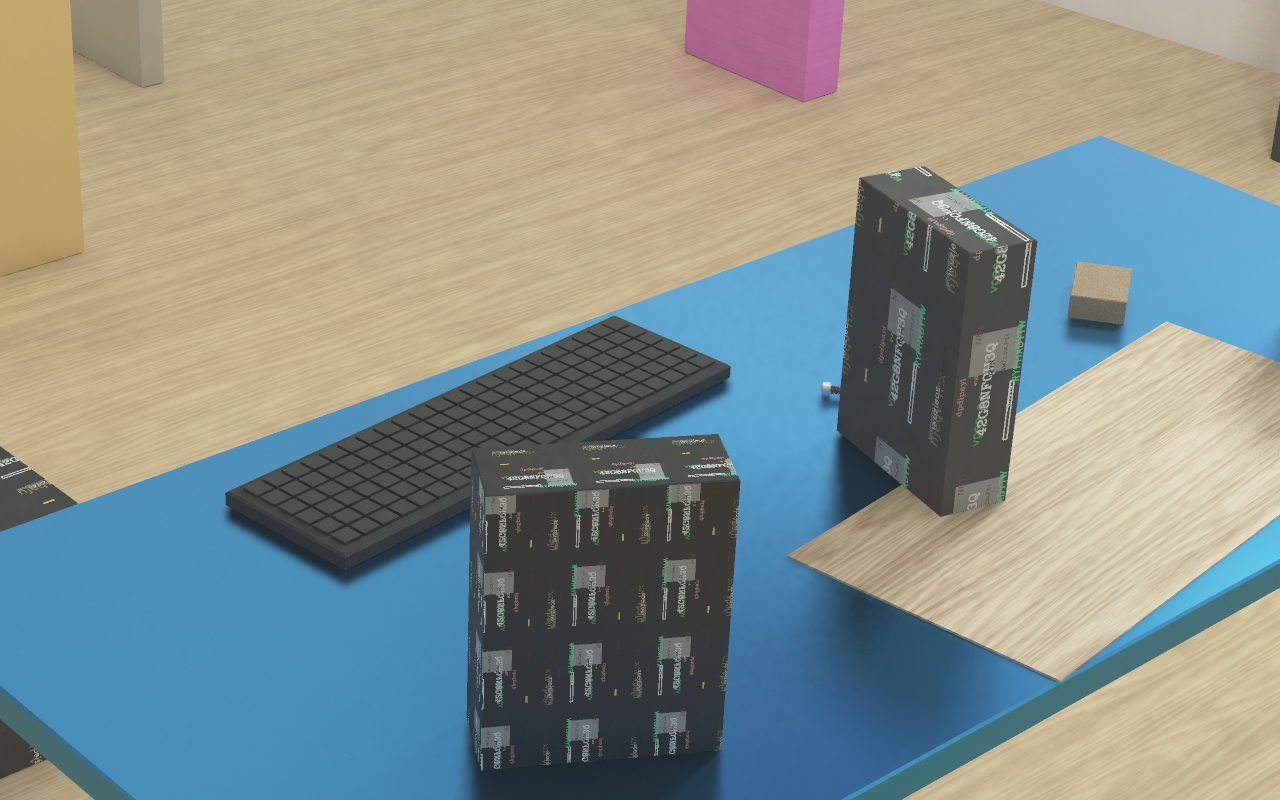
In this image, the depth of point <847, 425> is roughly 7.0 ft.
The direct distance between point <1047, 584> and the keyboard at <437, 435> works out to 1.6 ft.
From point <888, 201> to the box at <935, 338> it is 0.4 ft.
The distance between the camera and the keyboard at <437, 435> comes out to 6.8 ft.
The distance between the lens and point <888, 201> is 6.6 ft.
